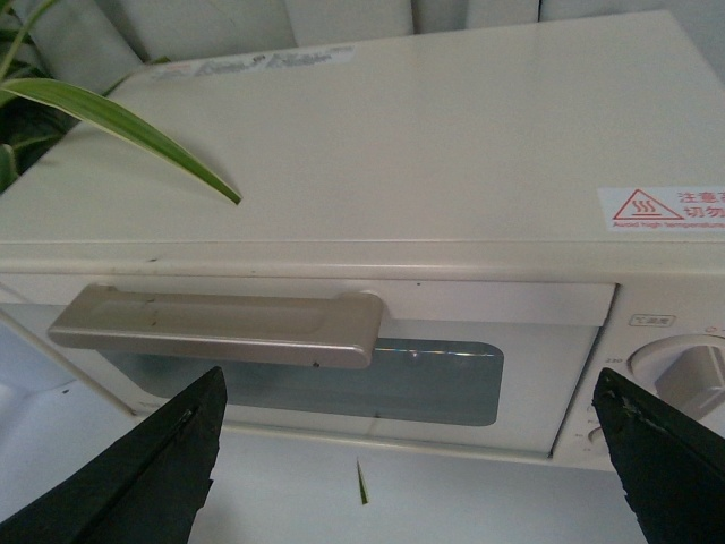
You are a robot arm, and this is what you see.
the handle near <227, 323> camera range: 166 millimeters
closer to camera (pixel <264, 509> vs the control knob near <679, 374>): The control knob near <679, 374>
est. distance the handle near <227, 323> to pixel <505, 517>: 221 millimeters
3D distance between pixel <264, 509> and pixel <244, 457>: 42 millimeters
